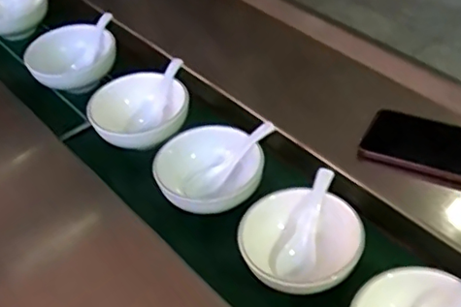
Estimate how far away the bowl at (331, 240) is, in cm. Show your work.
Opposite edges: (236, 240), (365, 240)
Actual size ≈ 12.5 cm
Size in the image = 365 − 236 = 129 px
Focal length ≈ 590 px
Depth = focal length × actual size ÷ size in the image = 590 × 12.5 ÷ 129 = 57.2 cm
